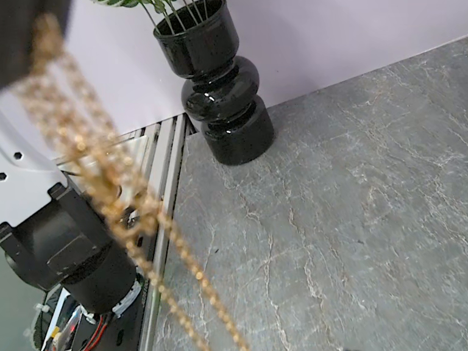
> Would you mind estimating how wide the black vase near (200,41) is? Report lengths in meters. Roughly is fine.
Just about 0.10 meters.
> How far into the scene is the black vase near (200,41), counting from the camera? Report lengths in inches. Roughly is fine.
It's roughly 17 inches from the lens.
